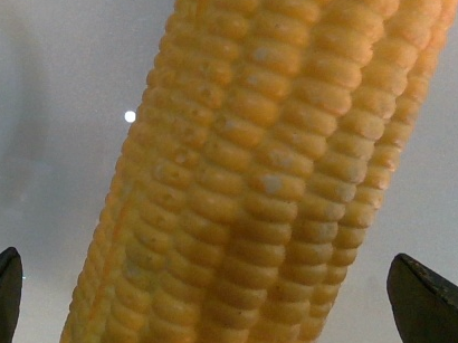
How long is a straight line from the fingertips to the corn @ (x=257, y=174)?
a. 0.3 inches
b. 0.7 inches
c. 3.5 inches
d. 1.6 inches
d. 1.6 inches

